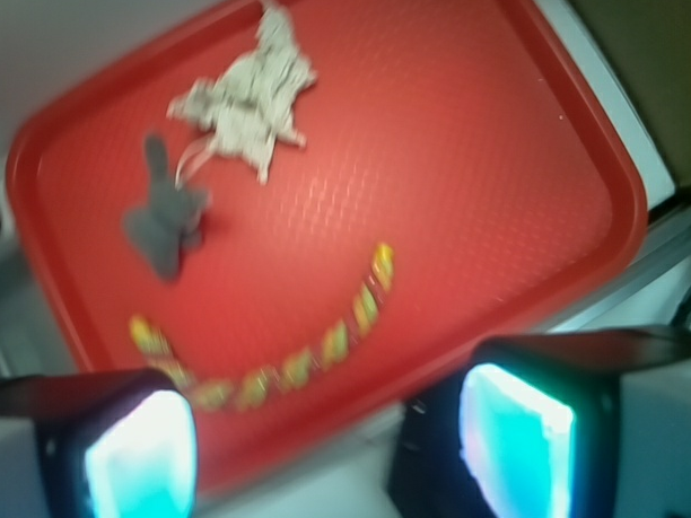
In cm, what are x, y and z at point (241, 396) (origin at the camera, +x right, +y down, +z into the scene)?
(-7.1, 9.4, 24.9)

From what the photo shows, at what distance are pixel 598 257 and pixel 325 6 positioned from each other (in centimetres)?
26.8

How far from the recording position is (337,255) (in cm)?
26.1

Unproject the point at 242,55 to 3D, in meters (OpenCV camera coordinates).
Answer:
(-0.076, -0.150, 0.267)

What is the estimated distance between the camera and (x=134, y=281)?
0.844ft

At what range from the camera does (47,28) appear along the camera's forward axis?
0.223 m

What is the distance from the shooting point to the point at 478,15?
27.1cm

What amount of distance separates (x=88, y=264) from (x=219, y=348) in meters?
0.115

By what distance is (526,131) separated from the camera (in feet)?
0.880

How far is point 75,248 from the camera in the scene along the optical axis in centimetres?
25.8

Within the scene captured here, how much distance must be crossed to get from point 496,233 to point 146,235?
0.238 m

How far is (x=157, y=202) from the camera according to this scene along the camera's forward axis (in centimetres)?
22.8

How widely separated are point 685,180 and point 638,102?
0.237 ft

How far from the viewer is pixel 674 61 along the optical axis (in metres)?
0.240

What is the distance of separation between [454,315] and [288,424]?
0.137m

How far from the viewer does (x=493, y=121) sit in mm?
268

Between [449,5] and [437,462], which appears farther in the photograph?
[449,5]

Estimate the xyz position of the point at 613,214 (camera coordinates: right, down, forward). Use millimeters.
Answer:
(195, -32, 265)

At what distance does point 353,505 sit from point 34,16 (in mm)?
400
